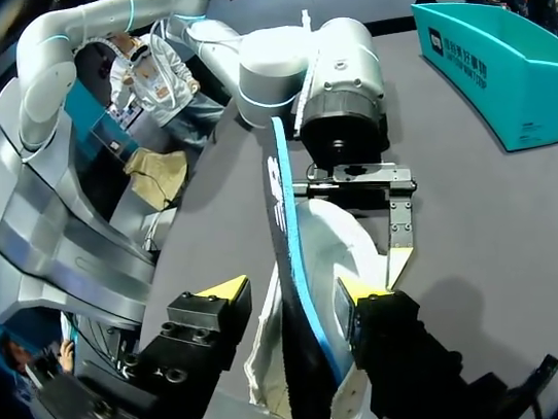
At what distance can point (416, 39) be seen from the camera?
41.2cm

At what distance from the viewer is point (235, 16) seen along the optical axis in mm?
1686

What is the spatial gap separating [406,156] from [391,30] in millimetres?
2435

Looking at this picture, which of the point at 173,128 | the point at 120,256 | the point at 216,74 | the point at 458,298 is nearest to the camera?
the point at 458,298

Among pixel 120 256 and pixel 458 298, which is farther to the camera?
pixel 120 256

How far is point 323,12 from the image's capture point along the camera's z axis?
1518 millimetres

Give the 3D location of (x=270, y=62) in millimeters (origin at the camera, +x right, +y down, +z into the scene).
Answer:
(-14, -189, 236)

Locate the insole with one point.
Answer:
[280, 219]

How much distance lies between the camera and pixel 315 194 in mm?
227

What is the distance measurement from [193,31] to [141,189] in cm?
112.2

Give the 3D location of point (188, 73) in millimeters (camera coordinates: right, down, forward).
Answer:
(-662, -954, 1245)

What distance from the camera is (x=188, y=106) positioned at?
1360mm

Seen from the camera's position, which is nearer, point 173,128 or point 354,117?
point 354,117

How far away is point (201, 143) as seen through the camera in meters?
1.554

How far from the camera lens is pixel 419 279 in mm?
172

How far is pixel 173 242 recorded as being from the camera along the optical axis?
1.300ft

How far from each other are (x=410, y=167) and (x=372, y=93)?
10.7cm

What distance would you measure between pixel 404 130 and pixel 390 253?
21.3 centimetres
